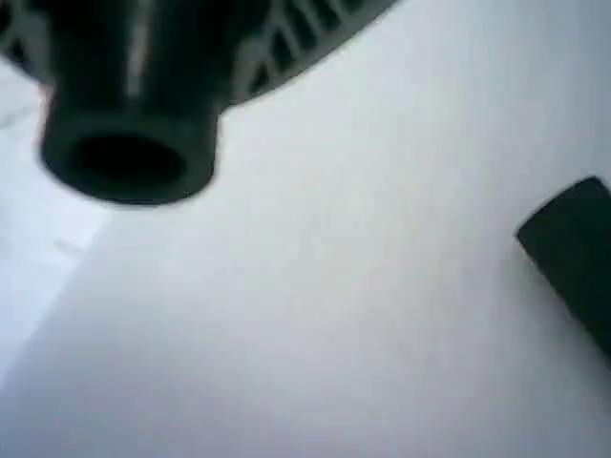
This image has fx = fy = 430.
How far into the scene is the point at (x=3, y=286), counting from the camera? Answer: 20.1 centimetres
